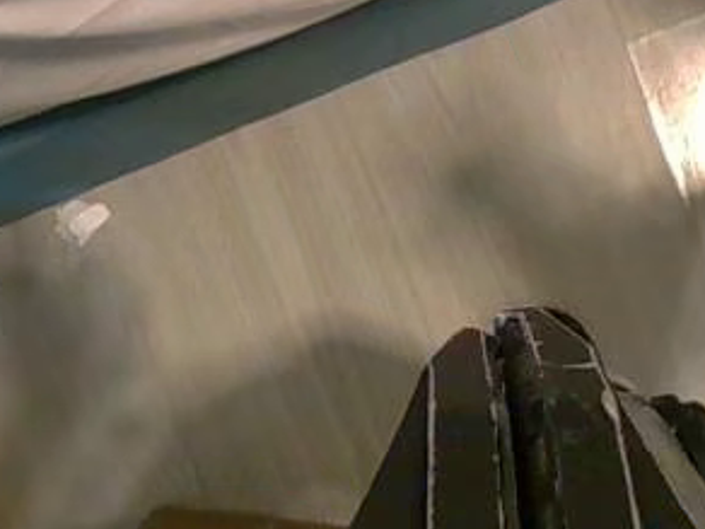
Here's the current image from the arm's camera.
Compute the depth of the point at (476, 394) in camera coordinates. Reply in plain English.
Seen from the camera, the point at (476, 394) lies at a depth of 8.5 cm.
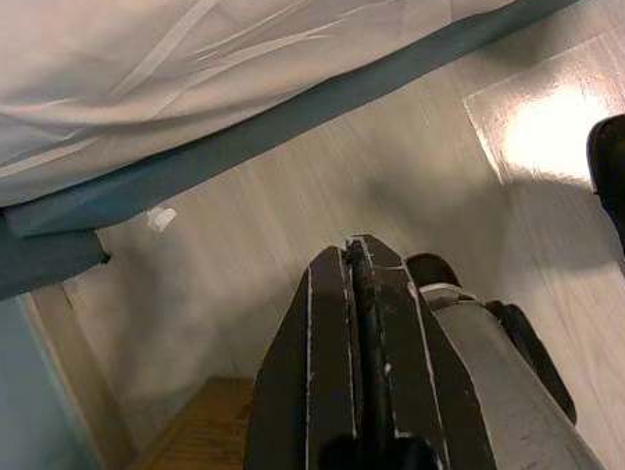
Compute the depth of the point at (134, 70) in camera coordinates. Reply in plain English.
Seen from the camera, the point at (134, 70) lies at a depth of 31.9 cm.
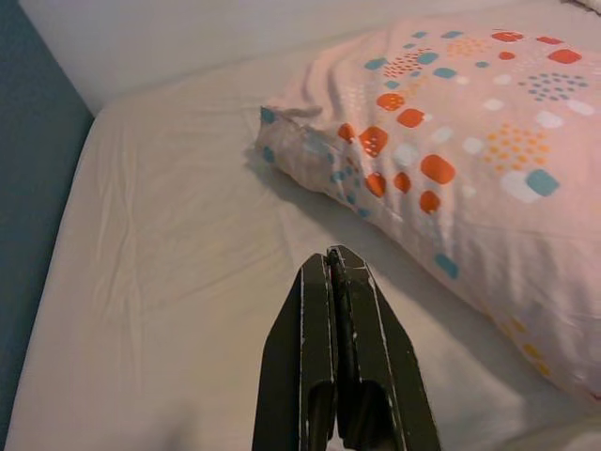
Compute the depth of the point at (38, 360) in camera coordinates. Reply in plain English.
Seen from the camera, the point at (38, 360) lies at a depth of 52.2 cm.
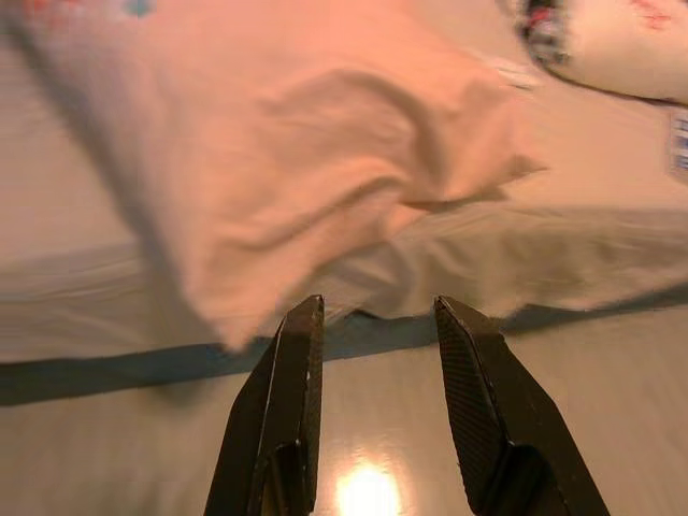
Compute the depth of the point at (214, 318) in camera coordinates. Reply in plain English.
Seen from the camera, the point at (214, 318) lies at a depth of 37.4 cm.
